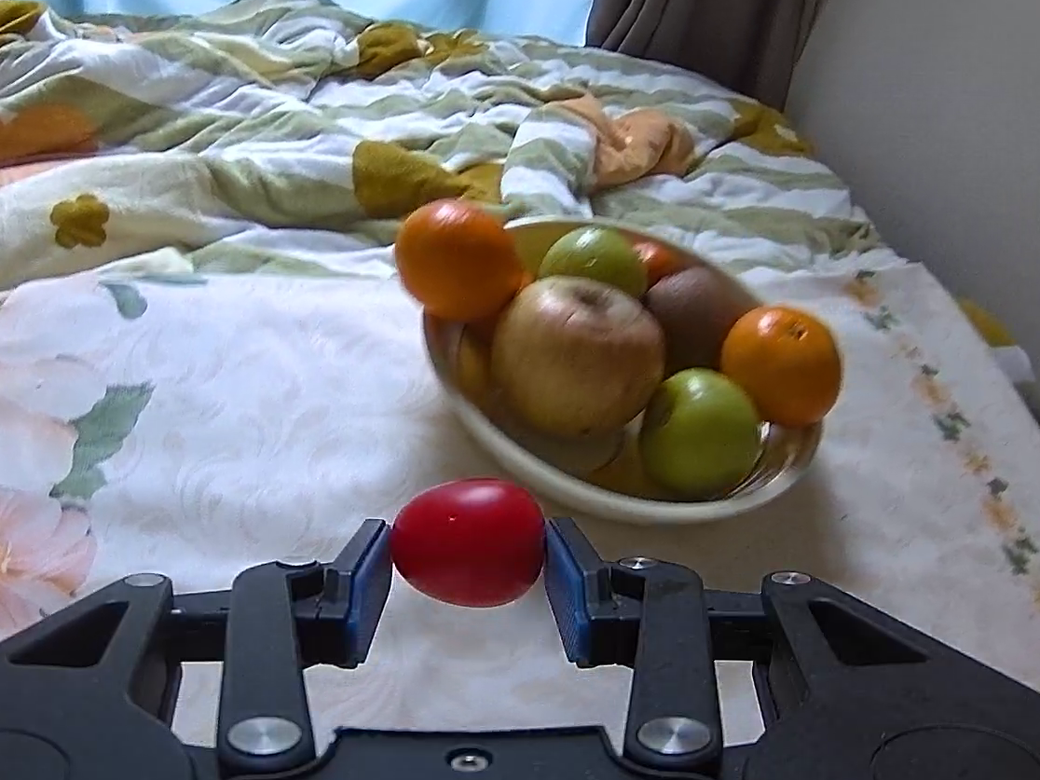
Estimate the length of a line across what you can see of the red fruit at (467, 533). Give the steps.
Physical size ≈ 2.6 cm
Endpoints: (467, 480), (467, 606)
Size in the image = 606 - 480 = 126 px
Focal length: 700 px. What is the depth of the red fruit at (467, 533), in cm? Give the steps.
Distance from the camera = focal length · physical size / size in the image = 700 · 2.6 / 126 = 14.4 cm
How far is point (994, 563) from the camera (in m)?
0.28
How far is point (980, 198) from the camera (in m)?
0.81
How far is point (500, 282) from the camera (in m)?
0.28
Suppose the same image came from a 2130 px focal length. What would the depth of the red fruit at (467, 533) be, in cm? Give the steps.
Distance from the camera = focal length · physical size / size in the image = 2130 · 2.6 / 126 = 44.0 cm
